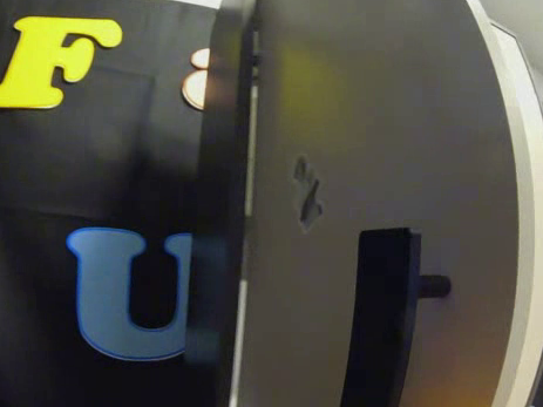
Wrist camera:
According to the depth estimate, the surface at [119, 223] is 72.8 cm from the camera.
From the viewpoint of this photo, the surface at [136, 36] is 82.0 cm away.
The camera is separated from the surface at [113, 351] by 67.3 cm.
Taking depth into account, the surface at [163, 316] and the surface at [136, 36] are 77.1 cm apart.
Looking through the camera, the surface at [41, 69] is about 68.6 cm away.
